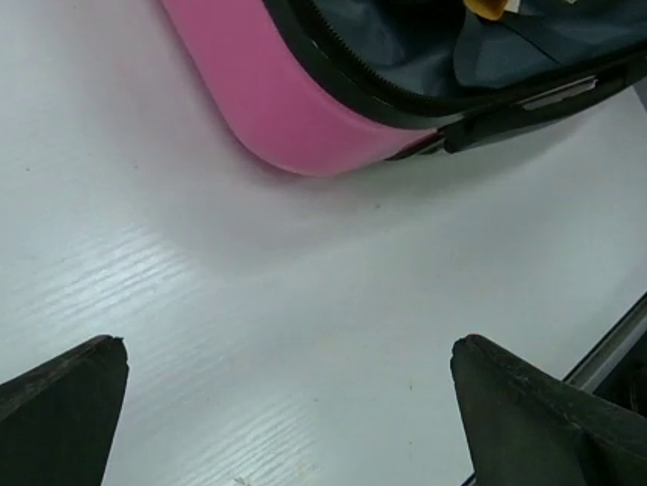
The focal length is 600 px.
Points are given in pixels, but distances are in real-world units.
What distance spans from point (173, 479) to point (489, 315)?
238 millimetres

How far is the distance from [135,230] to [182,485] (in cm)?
12.6

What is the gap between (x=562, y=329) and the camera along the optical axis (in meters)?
0.44

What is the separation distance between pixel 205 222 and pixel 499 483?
0.23 m

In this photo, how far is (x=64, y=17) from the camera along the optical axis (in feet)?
1.04

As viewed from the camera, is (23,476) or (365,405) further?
(365,405)

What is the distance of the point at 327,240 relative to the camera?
0.36 meters

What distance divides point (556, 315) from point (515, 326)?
4.7cm

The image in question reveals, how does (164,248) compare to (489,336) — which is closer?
(164,248)

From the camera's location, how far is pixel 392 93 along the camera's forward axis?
25.2 cm

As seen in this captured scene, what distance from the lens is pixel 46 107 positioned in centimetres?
29.5

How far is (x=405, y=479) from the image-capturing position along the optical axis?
0.33 metres

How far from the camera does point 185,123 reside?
0.33 metres

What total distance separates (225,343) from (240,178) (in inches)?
3.75

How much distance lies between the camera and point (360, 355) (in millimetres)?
343

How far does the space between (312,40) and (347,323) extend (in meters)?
0.17

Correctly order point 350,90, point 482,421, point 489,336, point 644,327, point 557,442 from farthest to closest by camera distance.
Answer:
point 644,327 > point 489,336 > point 350,90 > point 482,421 > point 557,442

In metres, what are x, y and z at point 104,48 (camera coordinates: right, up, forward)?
(-0.117, 0.104, 0.323)

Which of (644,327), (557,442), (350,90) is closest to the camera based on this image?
(557,442)

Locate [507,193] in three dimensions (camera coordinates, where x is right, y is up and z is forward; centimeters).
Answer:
(14.0, 3.7, 46.0)

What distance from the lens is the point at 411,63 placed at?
0.37 metres

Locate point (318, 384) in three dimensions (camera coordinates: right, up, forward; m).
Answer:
(-0.003, -0.077, 0.323)
